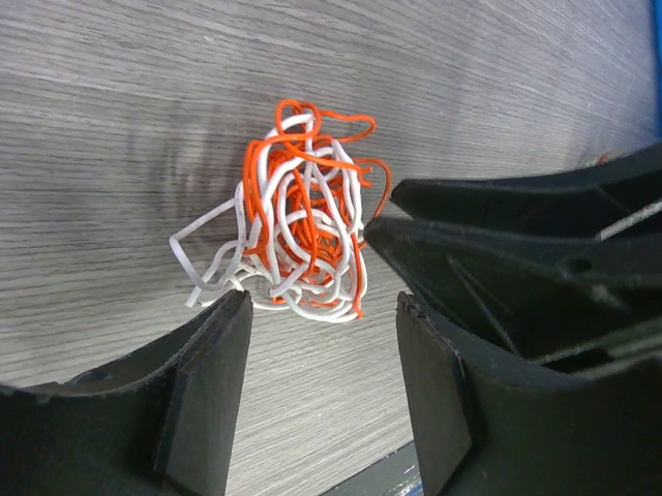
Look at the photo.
* **3D dist point 456,211 to point 178,330:** 13.8 centimeters
* **distance camera to point 388,61:** 19.5 centimeters
* **point 61,377 z-depth:** 14.2 centimeters
